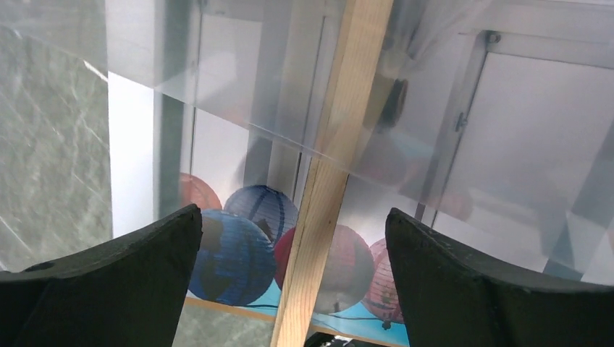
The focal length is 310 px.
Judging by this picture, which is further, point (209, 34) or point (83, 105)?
point (83, 105)

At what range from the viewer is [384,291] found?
18.7 centimetres

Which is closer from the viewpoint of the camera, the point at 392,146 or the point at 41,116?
the point at 392,146

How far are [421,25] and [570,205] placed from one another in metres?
0.12

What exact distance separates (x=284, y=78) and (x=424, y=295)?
11.7 cm

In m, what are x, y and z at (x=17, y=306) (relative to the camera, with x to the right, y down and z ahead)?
(-0.050, 0.023, 0.053)

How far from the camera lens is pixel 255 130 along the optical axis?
0.17 m

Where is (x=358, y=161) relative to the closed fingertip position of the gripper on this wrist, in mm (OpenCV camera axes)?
(34, -25, 17)

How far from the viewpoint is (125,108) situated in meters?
0.17

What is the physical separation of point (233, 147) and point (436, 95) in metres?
0.11

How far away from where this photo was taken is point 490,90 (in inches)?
5.82

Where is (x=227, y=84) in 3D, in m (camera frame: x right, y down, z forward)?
(-0.041, -0.047, 0.163)

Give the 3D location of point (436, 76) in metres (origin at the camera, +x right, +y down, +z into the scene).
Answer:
(0.063, -0.047, 0.150)

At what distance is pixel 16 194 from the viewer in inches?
8.10

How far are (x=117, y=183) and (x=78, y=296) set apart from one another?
0.460ft

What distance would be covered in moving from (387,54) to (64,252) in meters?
0.24

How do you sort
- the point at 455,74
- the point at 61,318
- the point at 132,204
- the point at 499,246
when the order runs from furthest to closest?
the point at 132,204, the point at 499,246, the point at 455,74, the point at 61,318

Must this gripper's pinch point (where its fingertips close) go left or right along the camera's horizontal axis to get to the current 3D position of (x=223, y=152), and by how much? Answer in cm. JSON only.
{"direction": "left", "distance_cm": 4.0}

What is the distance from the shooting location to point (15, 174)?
0.20 meters

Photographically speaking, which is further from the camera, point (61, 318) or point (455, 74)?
point (455, 74)

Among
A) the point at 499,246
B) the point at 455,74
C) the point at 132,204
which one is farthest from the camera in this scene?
the point at 132,204

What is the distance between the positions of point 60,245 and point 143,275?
0.563 ft

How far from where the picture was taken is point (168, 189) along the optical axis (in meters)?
0.18

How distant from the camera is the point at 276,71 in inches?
6.23

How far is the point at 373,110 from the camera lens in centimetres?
15.8

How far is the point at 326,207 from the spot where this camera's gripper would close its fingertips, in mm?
17

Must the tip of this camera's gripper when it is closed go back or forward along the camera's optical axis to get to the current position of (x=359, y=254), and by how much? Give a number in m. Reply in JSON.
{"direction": "forward", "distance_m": 0.033}
